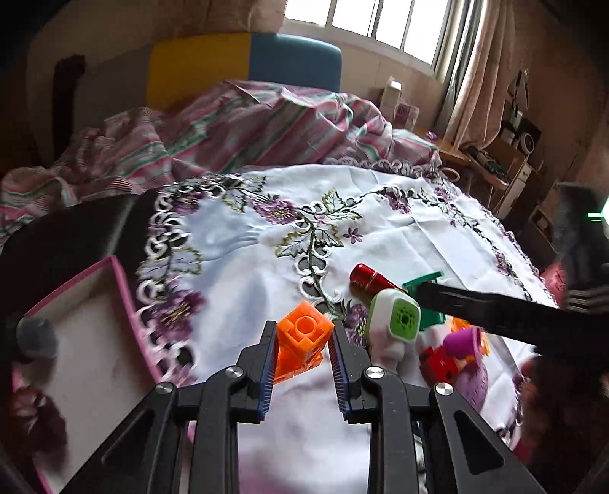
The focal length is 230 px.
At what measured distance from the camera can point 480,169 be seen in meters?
1.161

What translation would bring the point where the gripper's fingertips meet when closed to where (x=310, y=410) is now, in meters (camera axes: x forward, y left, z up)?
(0.037, -0.007, -0.085)

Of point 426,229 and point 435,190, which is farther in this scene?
point 435,190

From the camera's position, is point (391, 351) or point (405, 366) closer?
point (391, 351)

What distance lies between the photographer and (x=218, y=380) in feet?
0.220

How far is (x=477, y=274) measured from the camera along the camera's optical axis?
0.326 meters

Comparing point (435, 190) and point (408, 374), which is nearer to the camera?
point (408, 374)

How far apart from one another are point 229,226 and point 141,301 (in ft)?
0.492

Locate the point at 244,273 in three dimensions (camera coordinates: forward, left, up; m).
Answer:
(0.249, 0.063, -0.008)

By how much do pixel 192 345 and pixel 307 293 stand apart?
12.9cm

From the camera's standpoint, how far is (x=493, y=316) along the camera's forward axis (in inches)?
3.37

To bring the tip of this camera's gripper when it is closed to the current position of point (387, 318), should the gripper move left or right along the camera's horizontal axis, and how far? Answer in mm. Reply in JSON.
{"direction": "right", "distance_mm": 74}

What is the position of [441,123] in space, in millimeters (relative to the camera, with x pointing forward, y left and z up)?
(1188, -967, 990)

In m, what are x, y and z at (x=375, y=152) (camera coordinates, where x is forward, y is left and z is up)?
(0.490, -0.173, 0.269)

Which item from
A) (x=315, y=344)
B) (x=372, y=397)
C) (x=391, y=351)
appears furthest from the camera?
(x=391, y=351)

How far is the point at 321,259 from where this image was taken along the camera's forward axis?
0.939ft

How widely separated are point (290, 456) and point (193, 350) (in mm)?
123

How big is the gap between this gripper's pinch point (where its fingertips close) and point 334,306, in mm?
119

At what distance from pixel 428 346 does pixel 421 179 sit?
1.454 ft

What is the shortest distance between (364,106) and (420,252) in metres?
0.483

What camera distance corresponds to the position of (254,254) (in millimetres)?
268

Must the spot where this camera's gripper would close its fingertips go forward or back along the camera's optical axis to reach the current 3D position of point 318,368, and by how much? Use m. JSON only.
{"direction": "forward", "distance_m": 0.064}

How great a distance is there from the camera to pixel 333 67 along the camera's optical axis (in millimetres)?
680

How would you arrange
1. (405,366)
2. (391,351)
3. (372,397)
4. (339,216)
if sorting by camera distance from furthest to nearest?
(339,216) → (405,366) → (391,351) → (372,397)

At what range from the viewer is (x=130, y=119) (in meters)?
0.473

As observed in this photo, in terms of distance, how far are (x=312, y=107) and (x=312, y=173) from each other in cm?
20.5

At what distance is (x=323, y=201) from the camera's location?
0.369 meters
